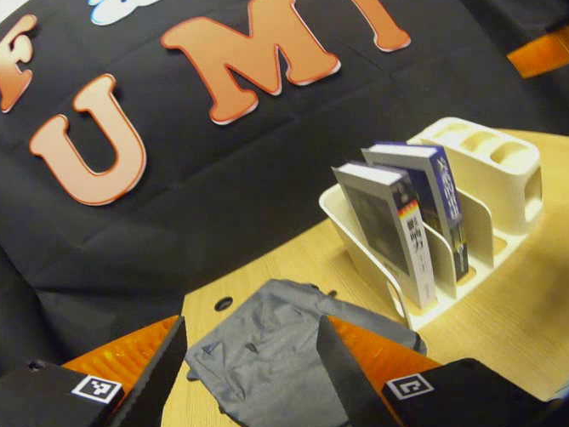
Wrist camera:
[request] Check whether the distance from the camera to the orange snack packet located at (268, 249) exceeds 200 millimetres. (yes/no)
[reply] Not in the image.
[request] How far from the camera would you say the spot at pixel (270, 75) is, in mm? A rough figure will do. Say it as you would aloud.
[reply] Five hundred sixty-six millimetres.
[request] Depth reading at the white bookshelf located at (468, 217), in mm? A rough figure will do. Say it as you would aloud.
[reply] Three hundred sixty-five millimetres.
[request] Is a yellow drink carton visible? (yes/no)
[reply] No.
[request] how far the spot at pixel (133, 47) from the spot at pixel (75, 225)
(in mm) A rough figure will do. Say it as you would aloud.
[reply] Five hundred fifty-three millimetres.
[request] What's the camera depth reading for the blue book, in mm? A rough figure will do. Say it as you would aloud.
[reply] Three hundred thirty-seven millimetres.
